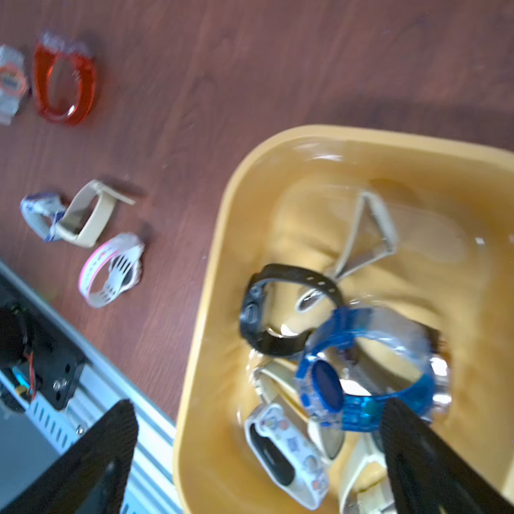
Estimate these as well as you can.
- A pointer held at the beige watch at (78, 232) should indicate the blue watch at (343, 411). Which way in the image does it aim horizontally, left or right?
- right
- In the camera image, is it false that the blue watch at (343, 411) isn't on the beige watch at (78, 232)'s left?
- no
- A vertical line starts at the photo's centre and slides sideways. To reach a side edge without ever crossing the shallow yellow tray at (492, 272), which way should it slide, right or left?
- left
- If a torch held at the camera lights two identical objects, which ends up lit more weakly, the beige watch at (78, 232) or the blue watch at (343, 411)?
- the beige watch
- Making a collage where they overlap and the real depth order is kept, which of the beige watch at (78, 232) or the blue watch at (343, 411) goes behind?
- the beige watch
